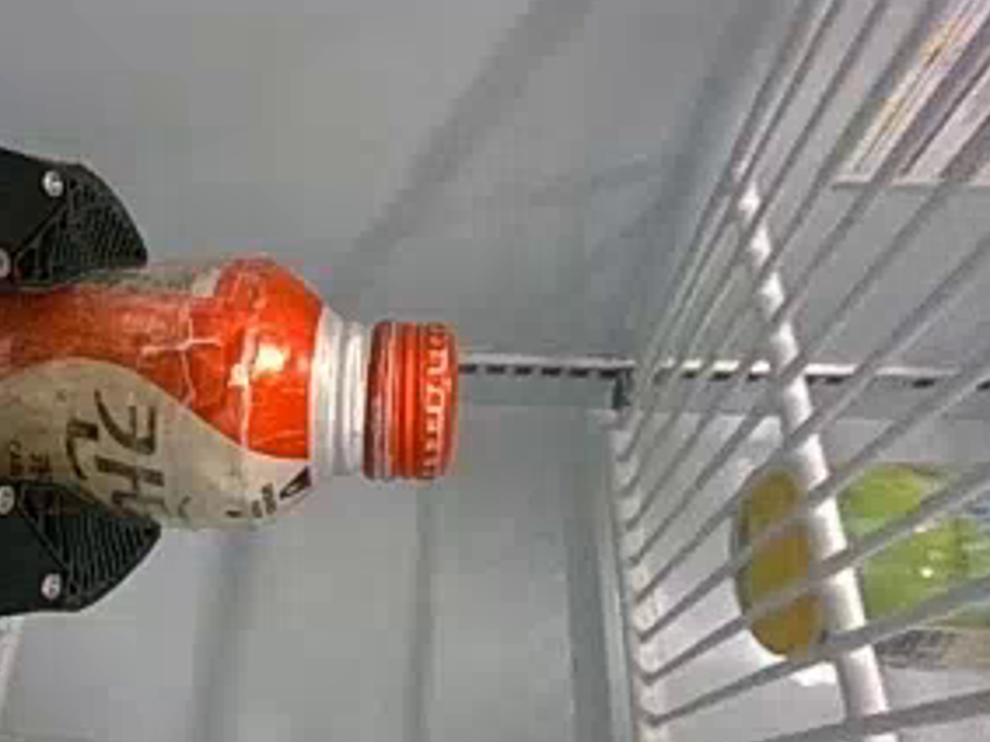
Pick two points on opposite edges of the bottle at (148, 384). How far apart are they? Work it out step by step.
Real size ≈ 4.7 cm
Edges: (142, 269), (156, 521)
Apparent size = √((156 - 142)² + (521 - 269)²) = 252 px
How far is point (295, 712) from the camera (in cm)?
34.1
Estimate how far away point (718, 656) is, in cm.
34.0
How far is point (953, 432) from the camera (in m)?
0.378
